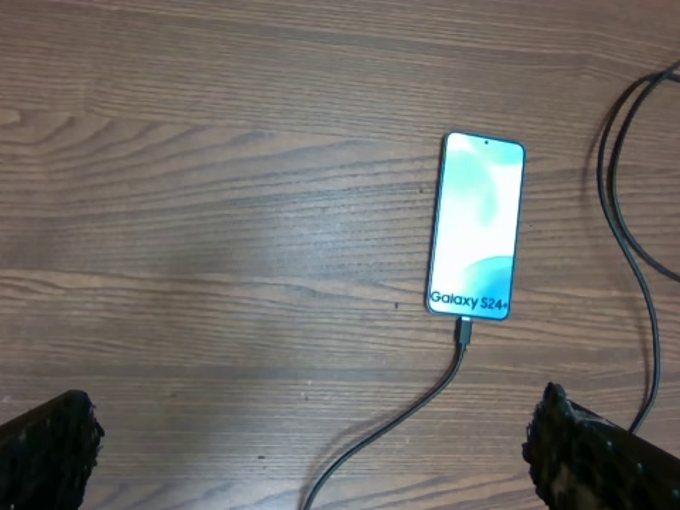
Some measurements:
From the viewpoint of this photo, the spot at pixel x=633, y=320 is 0.438 m away.
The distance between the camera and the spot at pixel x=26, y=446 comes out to 0.072 m.
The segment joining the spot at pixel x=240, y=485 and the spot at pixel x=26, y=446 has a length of 0.331 m.
